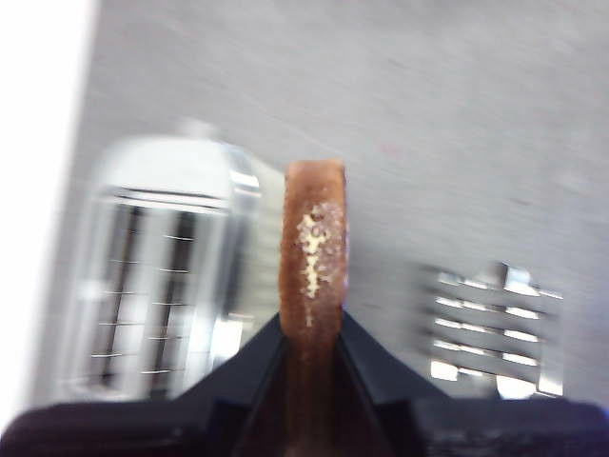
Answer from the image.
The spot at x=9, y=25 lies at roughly 615 mm from the camera.
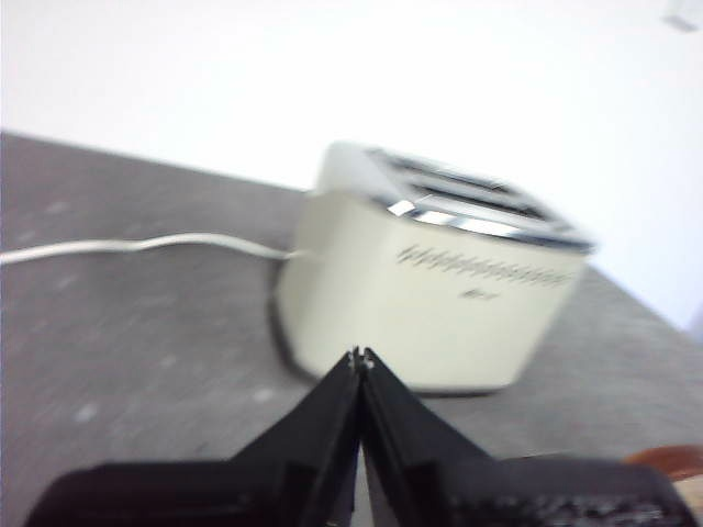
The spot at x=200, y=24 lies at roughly 672 mm from the camera.
